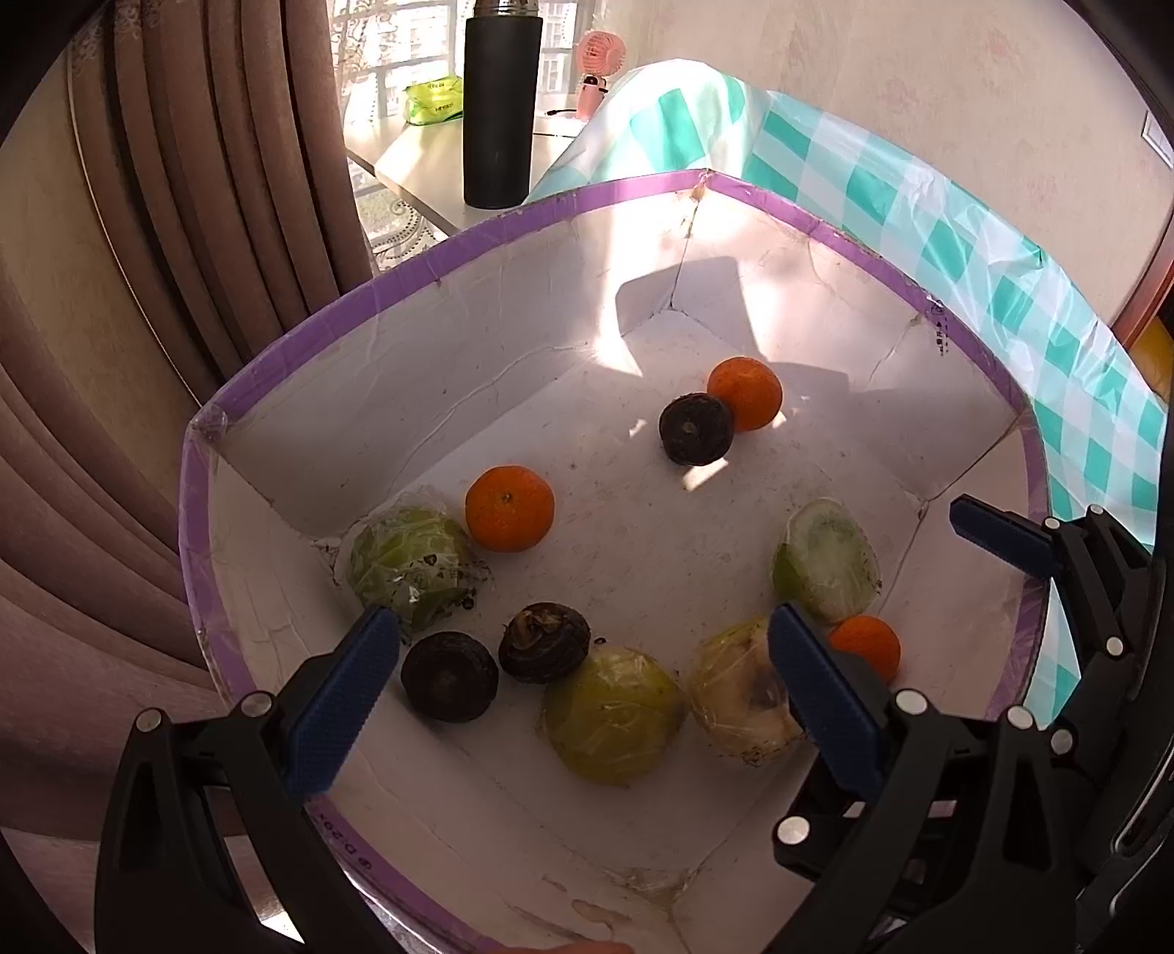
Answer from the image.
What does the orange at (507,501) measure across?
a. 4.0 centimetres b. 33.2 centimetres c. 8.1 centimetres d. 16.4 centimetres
a. 4.0 centimetres
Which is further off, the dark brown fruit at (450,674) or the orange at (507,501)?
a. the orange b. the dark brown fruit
a. the orange
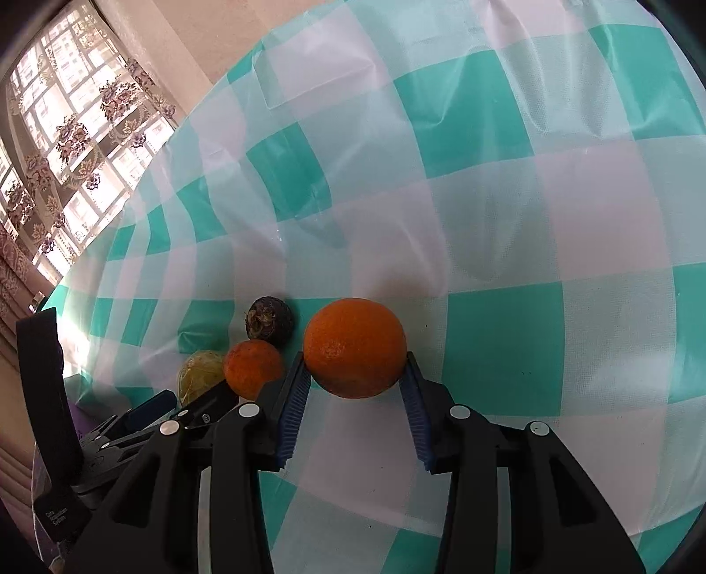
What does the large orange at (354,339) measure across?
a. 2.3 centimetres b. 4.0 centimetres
b. 4.0 centimetres
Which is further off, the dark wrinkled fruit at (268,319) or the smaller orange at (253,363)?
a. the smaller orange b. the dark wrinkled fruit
b. the dark wrinkled fruit
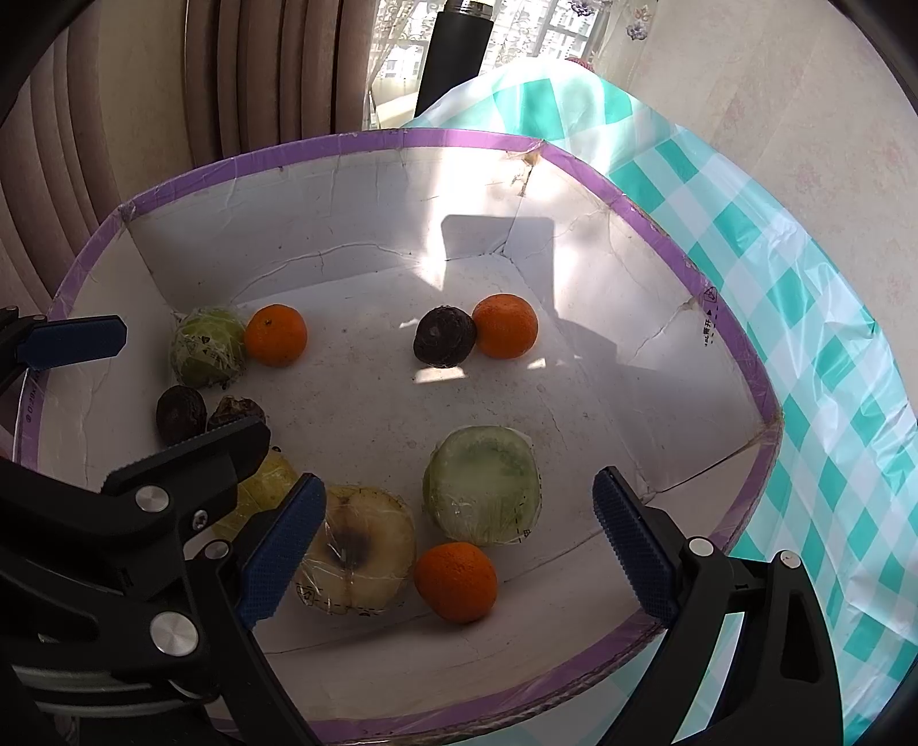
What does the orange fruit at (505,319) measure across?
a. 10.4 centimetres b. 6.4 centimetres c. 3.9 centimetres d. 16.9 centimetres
c. 3.9 centimetres
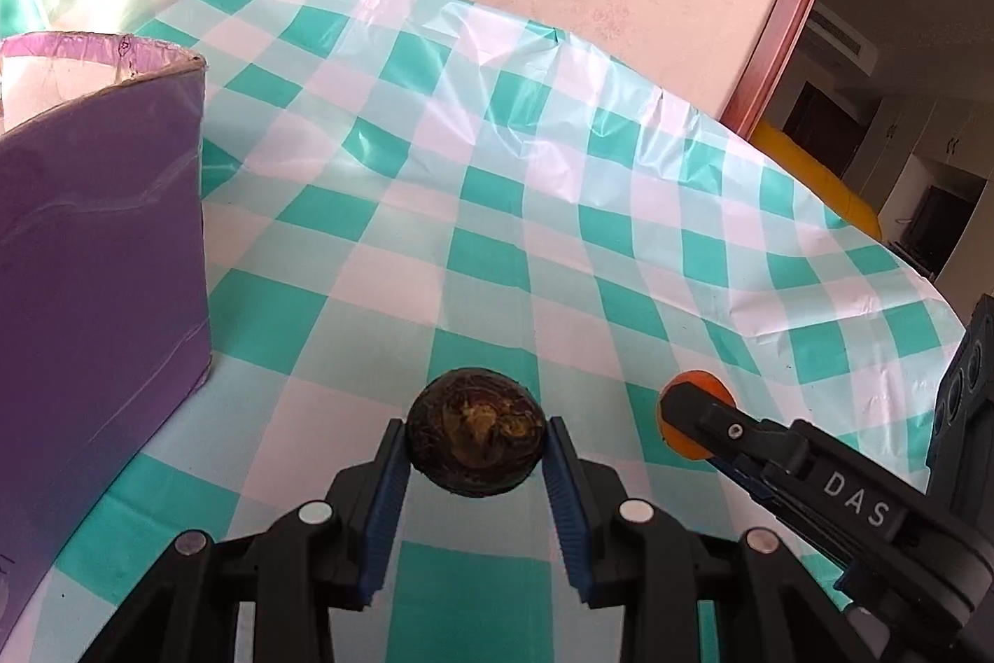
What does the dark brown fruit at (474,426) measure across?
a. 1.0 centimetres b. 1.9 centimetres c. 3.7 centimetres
c. 3.7 centimetres
